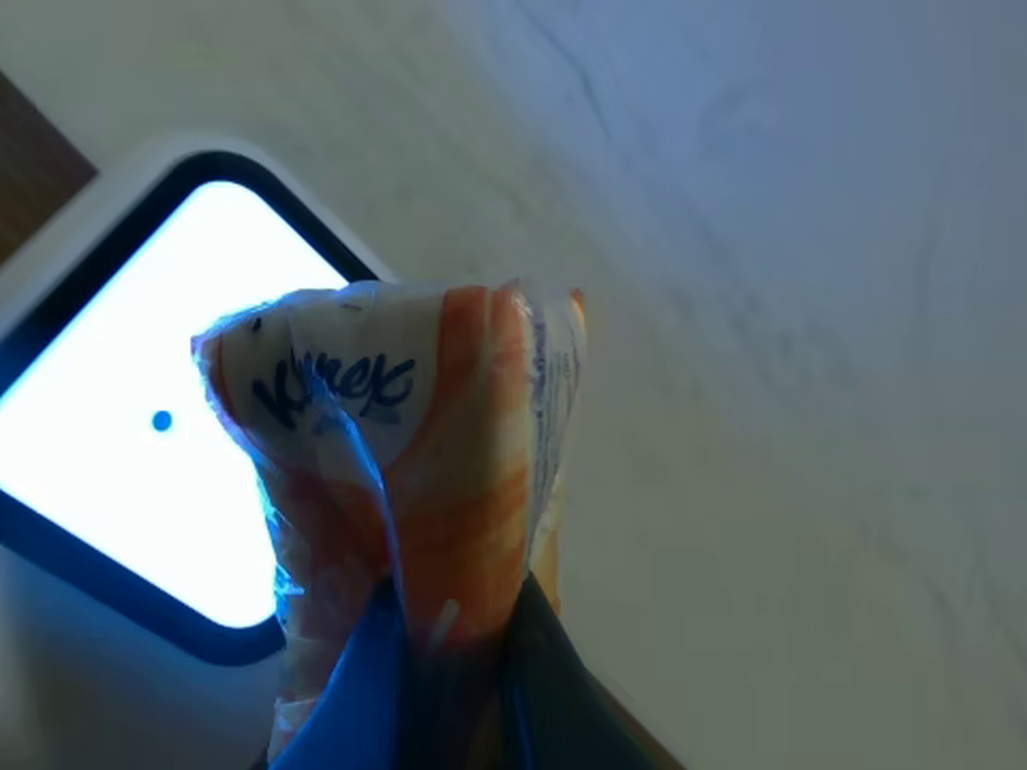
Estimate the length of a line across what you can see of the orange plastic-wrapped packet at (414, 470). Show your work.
Real size ≈ 4.5 cm
Opposite edges: (381, 286), (448, 658)
Size in the image = √((448 - 381)² + (658 - 286)²) = 378 px
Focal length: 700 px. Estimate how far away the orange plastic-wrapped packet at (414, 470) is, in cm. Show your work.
Distance from the camera = focal length × real size / size in the image = 700 × 4.5 / 378 = 8.3 cm
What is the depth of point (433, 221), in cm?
20.4
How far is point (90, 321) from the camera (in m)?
0.119
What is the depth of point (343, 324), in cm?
7.8
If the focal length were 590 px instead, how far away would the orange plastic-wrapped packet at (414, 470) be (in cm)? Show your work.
Distance from the camera = focal length × real size / size in the image = 590 × 4.5 / 378 = 7.0 cm
